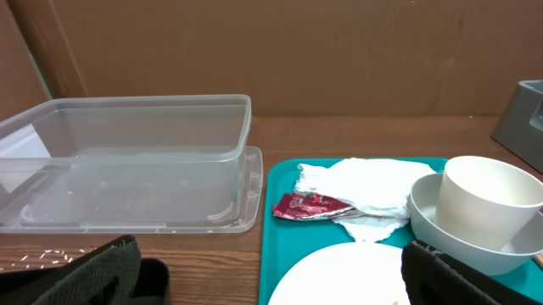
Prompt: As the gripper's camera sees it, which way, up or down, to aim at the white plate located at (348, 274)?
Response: down

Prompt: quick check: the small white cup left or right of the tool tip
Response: right

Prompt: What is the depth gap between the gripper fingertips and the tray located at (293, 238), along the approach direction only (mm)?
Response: ~162 millimeters

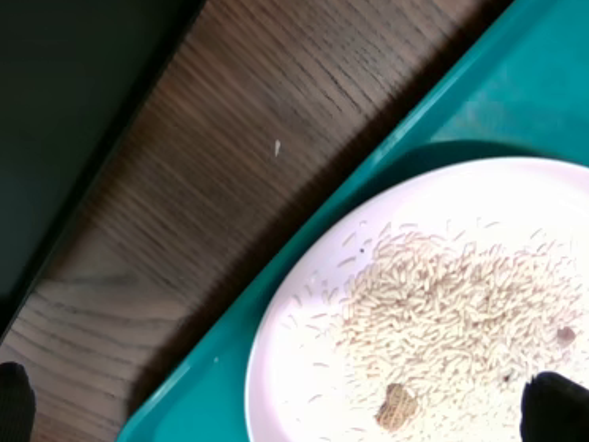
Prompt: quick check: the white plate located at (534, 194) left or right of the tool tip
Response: right

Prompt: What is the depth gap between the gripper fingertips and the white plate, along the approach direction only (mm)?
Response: ~106 millimeters

